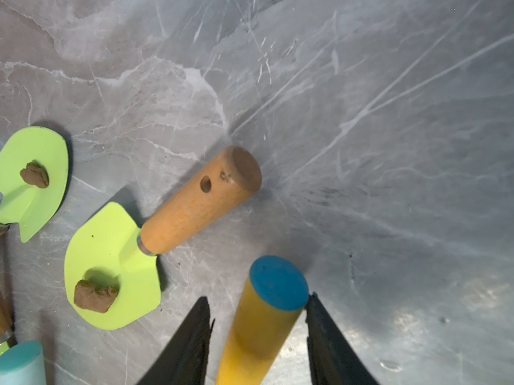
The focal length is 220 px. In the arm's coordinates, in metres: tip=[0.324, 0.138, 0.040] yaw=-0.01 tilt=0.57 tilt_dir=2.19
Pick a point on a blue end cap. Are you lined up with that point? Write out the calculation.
Blue end cap: at (278, 284)
Spot straight below the gripper: (260, 309)
Offset right in the picture ≈ 0.009 m
Offset up in the picture ≈ 0.014 m
Picture right, in the arm's axes = (cos(yaw), sin(yaw)) = (cos(-0.01), sin(-0.01)) = (1.000, -0.010)
Picture up, in the arm's axes = (-sin(yaw), cos(yaw)) = (0.010, 1.000)
Move = offset right · picture right + offset up · picture up = 0.009 · (1.000, -0.010) + 0.014 · (0.010, 1.000) = (0.009, 0.014) m
Target = tip + move = (0.324, 0.138) + (0.009, 0.014) = (0.333, 0.152) m
Distance to move = √(0.009² + 0.014²) = 0.017 m
Lined up (within 0.02 m)? 0.017 < 0.02, so yes
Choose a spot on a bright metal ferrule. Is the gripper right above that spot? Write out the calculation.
Bright metal ferrule: at (145, 250)
Spot straight below the gripper: (260, 309)
Offset right in the picture ≈ -0.075 m
Offset up in the picture ≈ 0.014 m
Picture right, in the arm's axes = (cos(yaw), sin(yaw)) = (cos(-0.01), sin(-0.01)) = (1.000, -0.010)
Picture up, in the arm's axes = (-sin(yaw), cos(yaw)) = (0.010, 1.000)
Move = offset right · picture right + offset up · picture up = -0.075 · (1.000, -0.010) + 0.014 · (0.010, 1.000) = (-0.075, 0.015) m
Target = tip + move = (0.324, 0.138) + (-0.075, 0.015) = (0.249, 0.153) m
Distance to move = √((-0.075)² + 0.015²) = 0.076 m
Lined up (within 0.02 m)? 0.076 ≥ 0.02, so no
